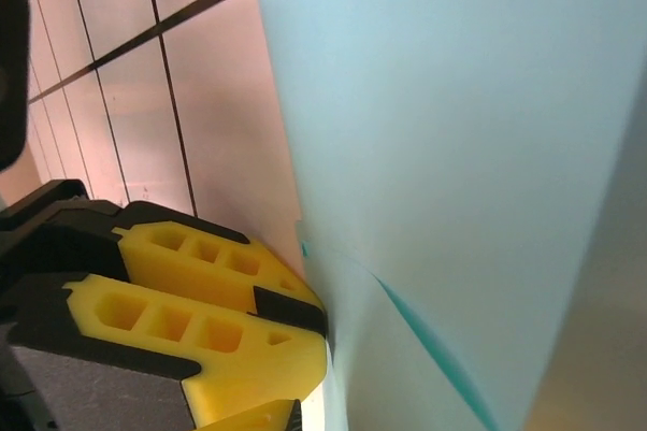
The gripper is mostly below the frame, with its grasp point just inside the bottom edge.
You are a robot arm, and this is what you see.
gripper cam: up or down to line up with the paper at (468,161)?

up

Project the fingertip-to-paper at (468,161) vector onto the approach axis: how long is it?

roughly 0.9 cm

Say whether the paper at (468,161) is left of the gripper. Write 1 for yes and 0 for no.

0

